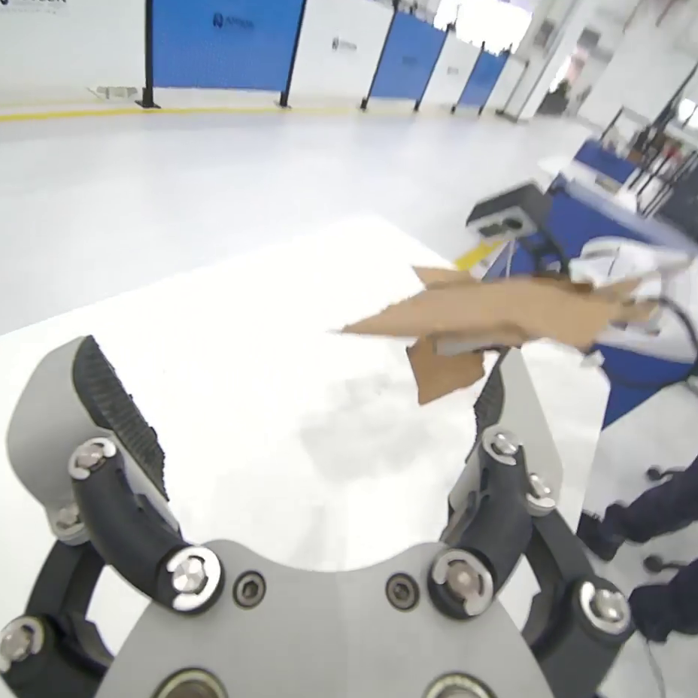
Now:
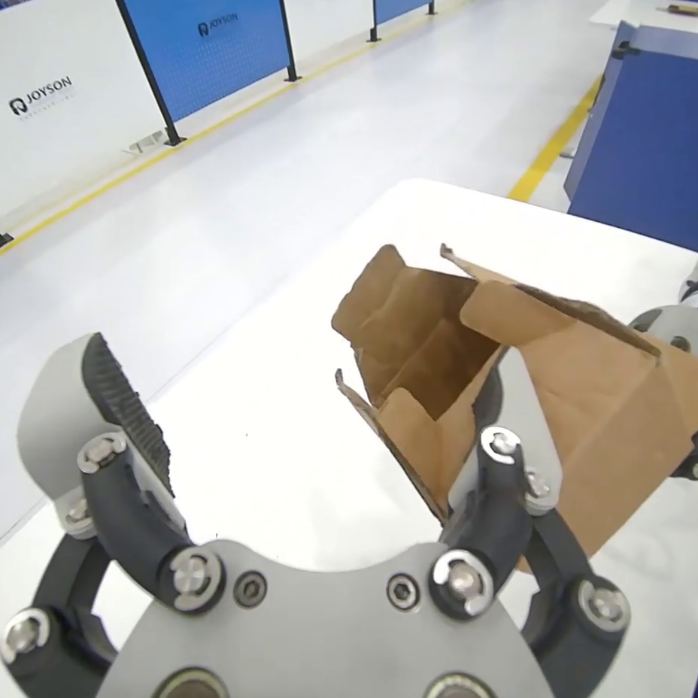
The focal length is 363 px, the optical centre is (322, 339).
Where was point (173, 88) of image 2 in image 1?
[166, 57]
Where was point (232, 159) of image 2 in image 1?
[201, 146]
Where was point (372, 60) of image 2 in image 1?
[357, 122]
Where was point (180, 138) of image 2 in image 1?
[153, 104]
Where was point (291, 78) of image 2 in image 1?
[281, 103]
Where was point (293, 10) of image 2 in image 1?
[304, 48]
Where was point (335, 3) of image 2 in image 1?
[342, 61]
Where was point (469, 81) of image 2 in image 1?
[429, 175]
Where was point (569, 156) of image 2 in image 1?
[487, 265]
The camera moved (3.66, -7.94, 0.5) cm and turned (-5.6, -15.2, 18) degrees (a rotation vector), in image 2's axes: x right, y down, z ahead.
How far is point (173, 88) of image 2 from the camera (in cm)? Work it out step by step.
Match in image 1: (166, 57)
Lens distortion: too large to triangulate
Depth ≈ 250.9 cm
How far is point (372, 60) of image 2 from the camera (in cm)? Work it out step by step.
Match in image 1: (357, 122)
Lens distortion: too large to triangulate
Depth ≈ 330.3 cm
